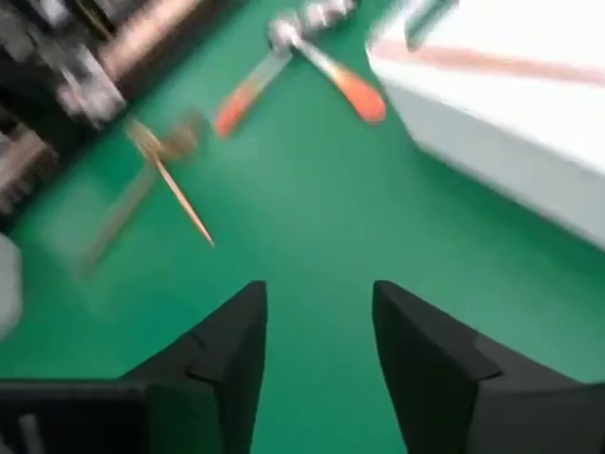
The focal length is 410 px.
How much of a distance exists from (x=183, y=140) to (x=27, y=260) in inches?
9.19

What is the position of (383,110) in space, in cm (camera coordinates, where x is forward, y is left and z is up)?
(34.3, -6.7, 9.7)

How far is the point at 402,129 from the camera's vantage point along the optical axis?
328mm

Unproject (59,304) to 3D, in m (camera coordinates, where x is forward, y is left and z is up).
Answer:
(0.398, 0.245, -0.078)

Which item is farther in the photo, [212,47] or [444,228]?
[212,47]

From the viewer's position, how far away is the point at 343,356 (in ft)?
0.866

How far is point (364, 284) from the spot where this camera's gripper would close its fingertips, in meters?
0.176

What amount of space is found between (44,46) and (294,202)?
384 mm

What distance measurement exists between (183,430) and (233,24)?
0.545 meters

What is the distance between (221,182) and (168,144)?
97mm

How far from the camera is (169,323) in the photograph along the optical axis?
332mm

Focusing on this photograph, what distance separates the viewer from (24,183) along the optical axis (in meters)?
0.511

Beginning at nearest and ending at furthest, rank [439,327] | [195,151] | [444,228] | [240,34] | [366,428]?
[439,327]
[366,428]
[444,228]
[195,151]
[240,34]

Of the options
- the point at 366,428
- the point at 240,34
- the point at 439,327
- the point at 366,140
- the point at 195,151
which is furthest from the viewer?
the point at 240,34

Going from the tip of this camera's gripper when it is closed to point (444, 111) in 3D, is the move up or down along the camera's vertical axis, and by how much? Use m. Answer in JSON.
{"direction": "up", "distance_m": 0.086}

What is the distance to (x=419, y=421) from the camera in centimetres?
7.9

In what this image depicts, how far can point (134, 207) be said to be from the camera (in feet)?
1.378

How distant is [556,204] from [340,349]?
0.497 feet

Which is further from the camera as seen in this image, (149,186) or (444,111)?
(149,186)

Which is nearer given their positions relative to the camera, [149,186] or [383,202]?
[383,202]

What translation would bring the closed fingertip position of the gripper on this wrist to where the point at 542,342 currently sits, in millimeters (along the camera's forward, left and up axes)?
(116, -124, -43)

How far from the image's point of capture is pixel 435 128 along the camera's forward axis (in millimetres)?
266

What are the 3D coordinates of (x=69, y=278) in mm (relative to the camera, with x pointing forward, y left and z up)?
(410, 241, -53)

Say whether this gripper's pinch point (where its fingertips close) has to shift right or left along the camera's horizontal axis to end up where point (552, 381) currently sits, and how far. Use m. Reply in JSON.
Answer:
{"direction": "right", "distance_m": 0.031}

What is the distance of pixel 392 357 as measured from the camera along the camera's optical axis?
3.59 inches

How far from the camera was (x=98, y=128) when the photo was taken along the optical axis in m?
0.510

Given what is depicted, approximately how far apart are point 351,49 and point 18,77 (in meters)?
0.345
